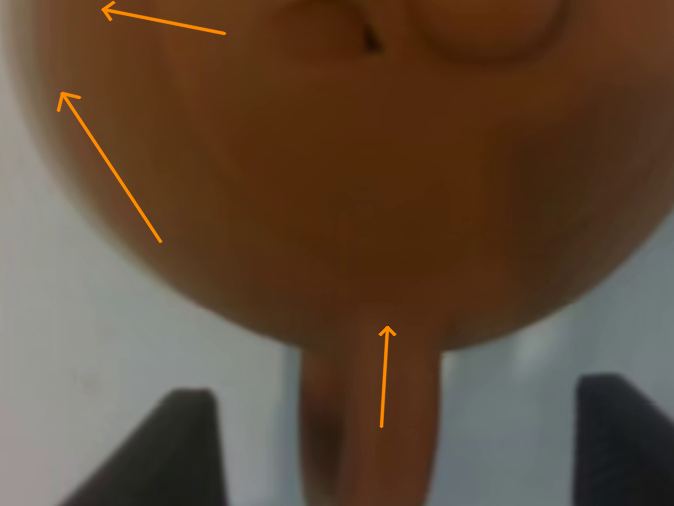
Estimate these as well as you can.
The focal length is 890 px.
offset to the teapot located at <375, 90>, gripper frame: 2 mm left, then 50 mm up, then 17 mm back
